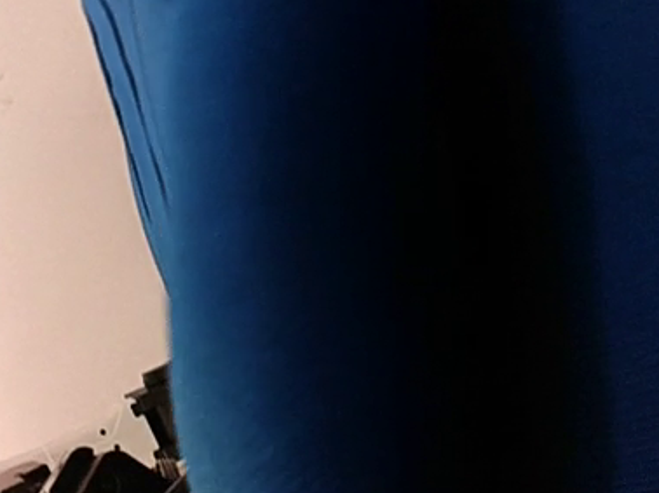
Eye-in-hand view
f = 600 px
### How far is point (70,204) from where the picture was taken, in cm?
The depth at point (70,204) is 66.3cm.

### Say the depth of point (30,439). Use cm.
Point (30,439) is at a depth of 73.8cm.

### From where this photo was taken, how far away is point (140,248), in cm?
Judging by eye, point (140,248) is 71.3cm from the camera.

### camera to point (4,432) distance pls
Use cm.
The z-distance from the camera to point (4,432) is 72.4cm.

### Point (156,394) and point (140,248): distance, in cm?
As the crow flies, point (156,394) to point (140,248) is 23.5cm.

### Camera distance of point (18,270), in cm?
Seen from the camera, point (18,270) lies at a depth of 66.4cm.

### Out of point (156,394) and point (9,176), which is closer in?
Of point (9,176) and point (156,394), the one nearer the lens is point (156,394).

